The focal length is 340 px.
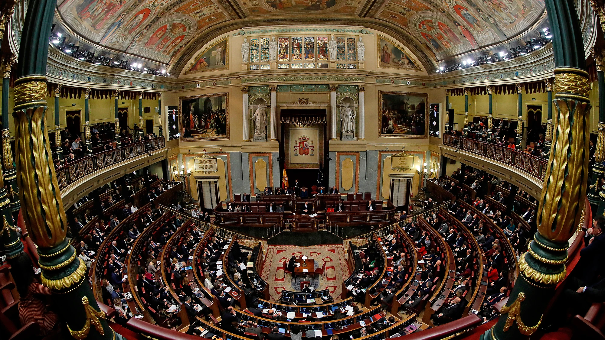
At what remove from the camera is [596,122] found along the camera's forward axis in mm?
12961

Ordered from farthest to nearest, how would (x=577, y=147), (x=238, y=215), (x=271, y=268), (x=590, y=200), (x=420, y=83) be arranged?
(x=420, y=83) > (x=238, y=215) > (x=271, y=268) > (x=590, y=200) > (x=577, y=147)

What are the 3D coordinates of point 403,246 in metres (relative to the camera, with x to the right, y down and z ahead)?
(4.09, 3.10, 13.90)

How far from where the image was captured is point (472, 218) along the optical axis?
47.6 ft

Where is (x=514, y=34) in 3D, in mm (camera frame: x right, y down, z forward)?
(8450, -5421, 13609)

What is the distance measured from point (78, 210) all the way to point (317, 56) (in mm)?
14473

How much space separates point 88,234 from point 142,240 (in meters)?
1.82

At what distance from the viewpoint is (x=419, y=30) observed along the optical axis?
1877 centimetres

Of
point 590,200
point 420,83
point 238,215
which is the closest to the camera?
point 590,200

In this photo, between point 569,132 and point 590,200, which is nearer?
point 569,132

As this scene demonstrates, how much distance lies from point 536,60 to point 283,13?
12335 mm

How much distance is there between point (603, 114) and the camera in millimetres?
7230

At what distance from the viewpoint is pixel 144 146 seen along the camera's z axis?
1817 cm

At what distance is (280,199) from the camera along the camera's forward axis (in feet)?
63.0

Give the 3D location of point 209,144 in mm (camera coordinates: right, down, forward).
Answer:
(-5740, -1592, 21156)

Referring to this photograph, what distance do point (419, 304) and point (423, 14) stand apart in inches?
547

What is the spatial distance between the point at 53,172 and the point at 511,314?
3922mm

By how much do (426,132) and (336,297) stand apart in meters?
13.3

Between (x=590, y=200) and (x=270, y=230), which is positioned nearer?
(x=590, y=200)

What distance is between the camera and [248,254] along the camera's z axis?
14.9m

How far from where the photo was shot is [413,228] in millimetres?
15391

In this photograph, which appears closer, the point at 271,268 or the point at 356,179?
the point at 271,268

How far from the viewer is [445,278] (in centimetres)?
1035
